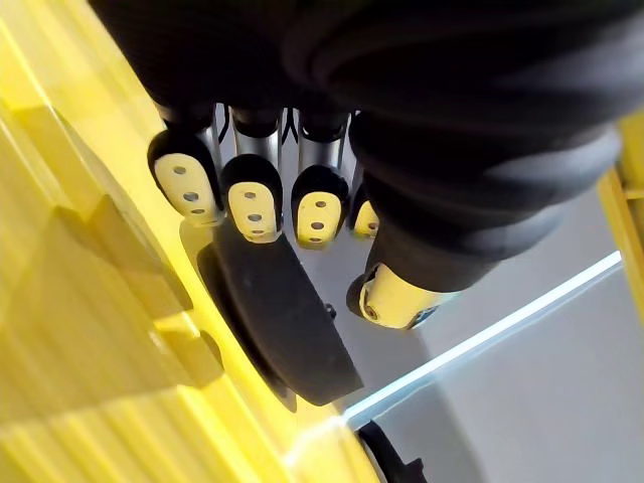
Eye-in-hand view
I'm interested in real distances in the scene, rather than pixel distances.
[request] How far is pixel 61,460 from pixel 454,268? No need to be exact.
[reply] Roughly 143mm.
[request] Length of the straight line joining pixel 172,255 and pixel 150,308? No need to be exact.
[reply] They're about 28mm apart.
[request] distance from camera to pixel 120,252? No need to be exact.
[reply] 117mm.
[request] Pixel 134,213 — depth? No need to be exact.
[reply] The camera is 129mm from pixel 134,213.
